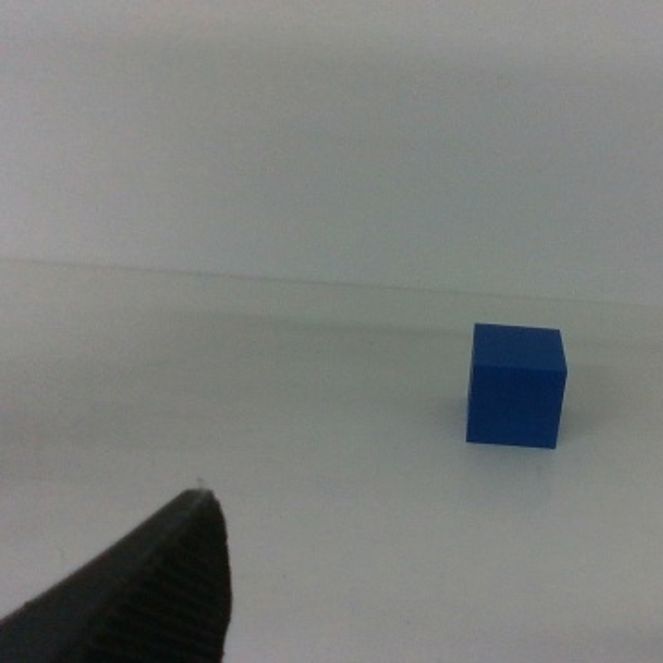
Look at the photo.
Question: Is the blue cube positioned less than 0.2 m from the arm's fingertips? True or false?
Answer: False

